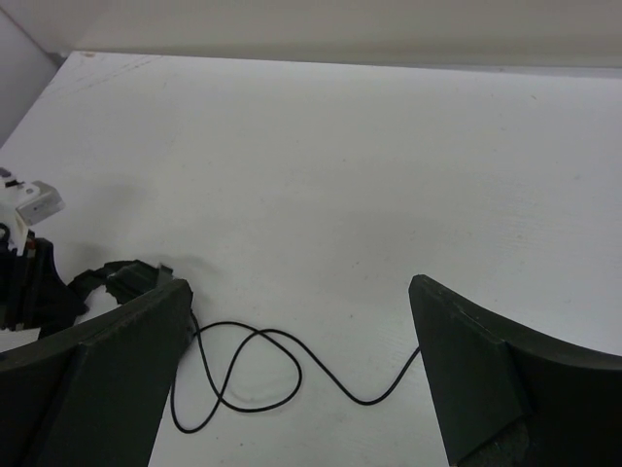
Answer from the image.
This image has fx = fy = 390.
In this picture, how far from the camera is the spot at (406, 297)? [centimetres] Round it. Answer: That's 39 centimetres.
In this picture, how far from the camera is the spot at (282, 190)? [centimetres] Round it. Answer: That's 49 centimetres.
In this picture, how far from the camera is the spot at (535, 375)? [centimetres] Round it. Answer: That's 7 centimetres.
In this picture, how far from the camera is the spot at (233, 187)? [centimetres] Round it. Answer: That's 51 centimetres.
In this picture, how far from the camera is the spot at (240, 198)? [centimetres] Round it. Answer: That's 50 centimetres.
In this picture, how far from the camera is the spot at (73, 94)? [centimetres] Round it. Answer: That's 71 centimetres.
